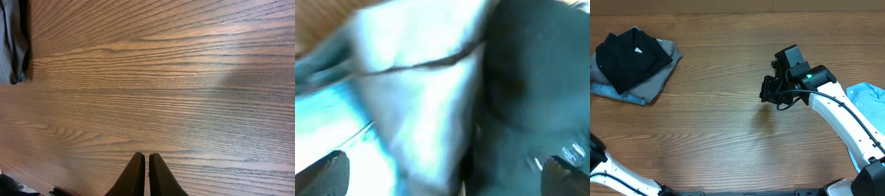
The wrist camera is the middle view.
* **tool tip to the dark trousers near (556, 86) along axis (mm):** 62
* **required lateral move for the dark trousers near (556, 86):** right
